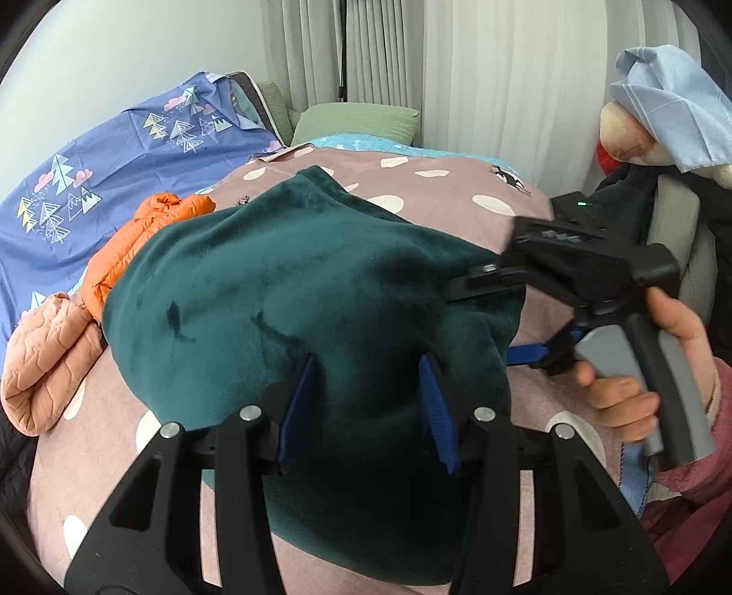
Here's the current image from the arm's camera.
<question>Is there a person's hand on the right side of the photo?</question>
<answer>Yes</answer>
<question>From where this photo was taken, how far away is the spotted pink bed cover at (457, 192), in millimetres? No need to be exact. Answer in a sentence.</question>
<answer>The camera is 390 millimetres from the spotted pink bed cover at (457, 192).</answer>
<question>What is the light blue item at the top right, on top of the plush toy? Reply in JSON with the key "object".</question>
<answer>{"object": "cloth hat"}</answer>
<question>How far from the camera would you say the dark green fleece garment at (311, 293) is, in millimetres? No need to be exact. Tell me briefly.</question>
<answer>130 millimetres.</answer>
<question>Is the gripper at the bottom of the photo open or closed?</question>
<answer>Open</answer>
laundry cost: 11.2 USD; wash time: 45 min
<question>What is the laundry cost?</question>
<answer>11.2 USD</answer>
